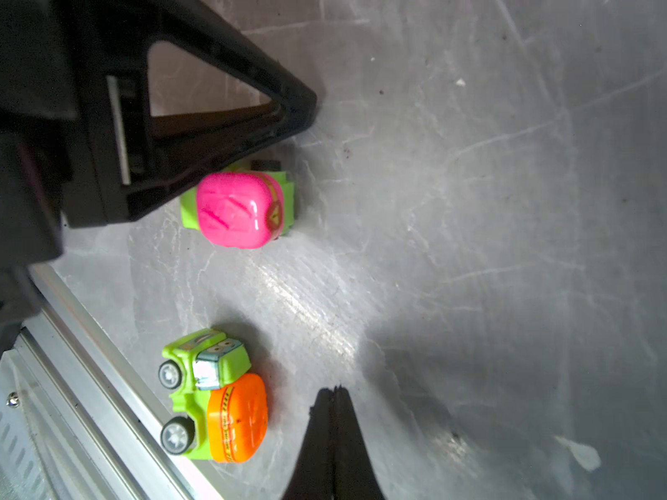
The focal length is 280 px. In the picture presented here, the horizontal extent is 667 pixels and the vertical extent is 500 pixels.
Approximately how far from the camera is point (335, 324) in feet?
0.403

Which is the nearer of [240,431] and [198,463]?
[240,431]

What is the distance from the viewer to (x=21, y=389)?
0.197 meters

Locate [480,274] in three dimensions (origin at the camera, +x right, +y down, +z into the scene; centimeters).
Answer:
(5.4, 0.8, 10.4)

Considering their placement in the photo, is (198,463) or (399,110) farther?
(198,463)

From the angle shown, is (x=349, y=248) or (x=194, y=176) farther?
(x=349, y=248)

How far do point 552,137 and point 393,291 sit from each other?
0.247 feet

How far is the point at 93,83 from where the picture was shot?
5.9cm

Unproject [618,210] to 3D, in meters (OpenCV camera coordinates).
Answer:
(0.092, -0.012, 0.091)

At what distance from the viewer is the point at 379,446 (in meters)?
0.118

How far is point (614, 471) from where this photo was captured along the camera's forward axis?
9.4cm

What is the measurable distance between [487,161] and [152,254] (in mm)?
170

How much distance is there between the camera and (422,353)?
112mm

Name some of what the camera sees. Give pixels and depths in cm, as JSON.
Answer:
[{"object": "pink-topped green car", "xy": [240, 209], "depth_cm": 10.1}, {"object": "green-and-orange car", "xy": [219, 398], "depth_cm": 11.5}]

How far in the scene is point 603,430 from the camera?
0.094m

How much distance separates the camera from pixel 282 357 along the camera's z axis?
0.132 meters

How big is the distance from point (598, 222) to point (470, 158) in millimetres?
45
